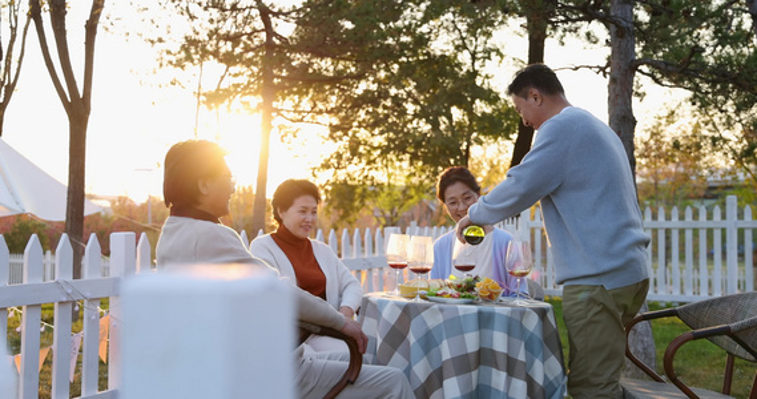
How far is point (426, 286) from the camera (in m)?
3.63
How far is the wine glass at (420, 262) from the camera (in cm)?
382.6
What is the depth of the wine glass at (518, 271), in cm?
347.3
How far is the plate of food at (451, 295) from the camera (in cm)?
351.4
